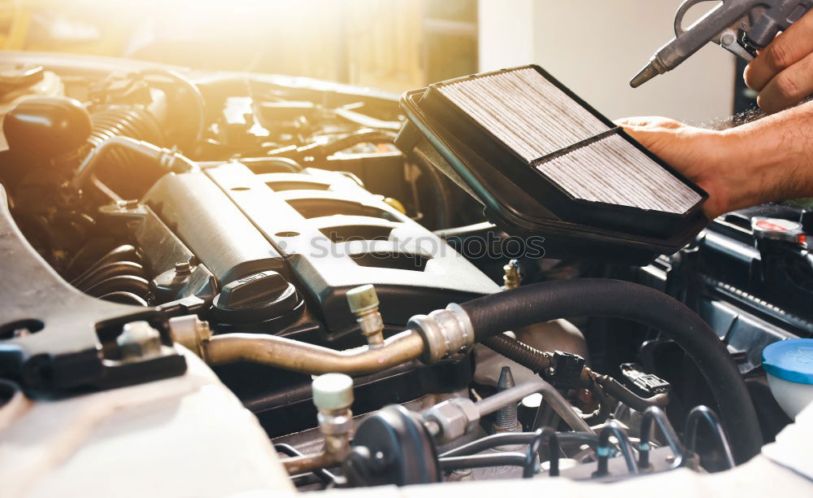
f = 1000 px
Give me the width of the metal pipe located at x=312, y=352, please. Use m. Answer: 0.019
Check whether the black rubber hose located at x=632, y=310 measures more than 0.044 metres from side to side. (yes/no) Answer: No
ok so the dirty air filter located at x=550, y=166 and the metal pipe located at x=312, y=352, which one is further away from the camera in this shot Answer: dirty air filter
What's the distance from my viewpoint to the oil filler cap located at x=255, y=299? Use m. Answer: 0.814
What's the depth to the black rubber hose located at x=632, y=310? Use m. Answer: 0.809
the dirty air filter located at x=550, y=166 vs the oil filler cap located at x=255, y=299, which is bigger irl Answer: dirty air filter
